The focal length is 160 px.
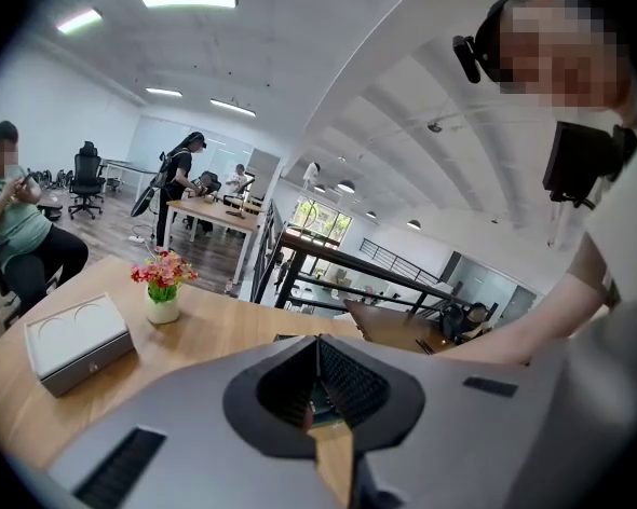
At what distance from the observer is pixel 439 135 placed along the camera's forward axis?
2252mm

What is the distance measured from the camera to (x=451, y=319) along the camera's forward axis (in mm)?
1217

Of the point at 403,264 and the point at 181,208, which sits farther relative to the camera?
the point at 403,264

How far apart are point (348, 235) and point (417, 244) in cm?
275.2

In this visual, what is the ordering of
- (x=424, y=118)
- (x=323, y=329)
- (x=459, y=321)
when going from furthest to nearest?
(x=424, y=118), (x=459, y=321), (x=323, y=329)

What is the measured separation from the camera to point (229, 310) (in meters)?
0.54

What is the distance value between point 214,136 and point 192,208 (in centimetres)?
397.0

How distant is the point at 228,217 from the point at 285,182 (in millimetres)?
4970

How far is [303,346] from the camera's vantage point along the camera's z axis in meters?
0.09

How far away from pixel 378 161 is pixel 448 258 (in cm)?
407.4

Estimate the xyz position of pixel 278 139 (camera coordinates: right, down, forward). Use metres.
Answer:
(-1.160, -3.350, 4.084)

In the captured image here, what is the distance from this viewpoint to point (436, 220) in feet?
16.34

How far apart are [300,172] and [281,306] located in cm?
618.4

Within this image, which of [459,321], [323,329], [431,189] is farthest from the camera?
[431,189]

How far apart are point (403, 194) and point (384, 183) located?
0.80 m

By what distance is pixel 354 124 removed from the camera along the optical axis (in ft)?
10.07

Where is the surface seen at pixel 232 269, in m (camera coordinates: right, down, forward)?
(-1.235, 0.212, 2.181)

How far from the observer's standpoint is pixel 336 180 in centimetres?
624.3

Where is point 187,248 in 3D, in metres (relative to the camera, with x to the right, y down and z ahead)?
(-1.957, -0.088, 2.041)

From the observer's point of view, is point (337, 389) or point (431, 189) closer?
point (337, 389)

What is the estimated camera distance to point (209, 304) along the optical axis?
0.51 m

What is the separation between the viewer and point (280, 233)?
894 millimetres

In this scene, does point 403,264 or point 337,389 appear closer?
point 337,389
